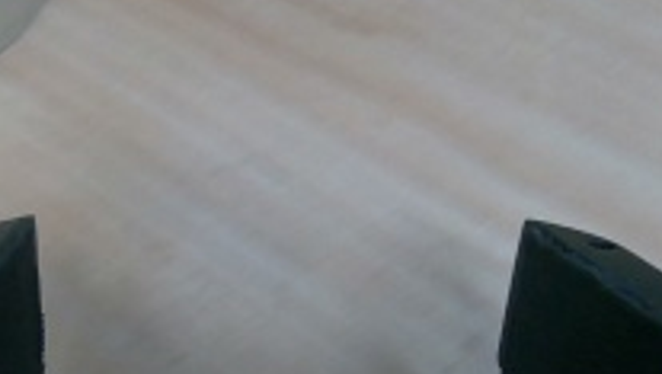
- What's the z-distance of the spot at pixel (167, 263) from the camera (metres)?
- 0.121 metres
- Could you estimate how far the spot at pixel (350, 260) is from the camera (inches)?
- 5.1 inches
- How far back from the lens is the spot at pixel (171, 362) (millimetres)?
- 112 millimetres
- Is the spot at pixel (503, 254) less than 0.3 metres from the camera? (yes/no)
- Yes
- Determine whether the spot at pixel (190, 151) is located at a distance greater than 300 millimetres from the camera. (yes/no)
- No
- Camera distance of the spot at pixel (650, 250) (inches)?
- 5.7 inches
